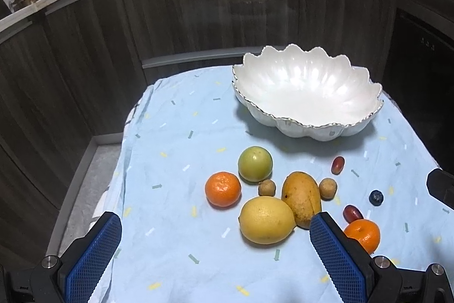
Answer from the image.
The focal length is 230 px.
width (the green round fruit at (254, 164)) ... 46 millimeters
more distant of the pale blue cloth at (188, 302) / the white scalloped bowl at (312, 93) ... The white scalloped bowl
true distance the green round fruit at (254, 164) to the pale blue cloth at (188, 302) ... 185 millimeters
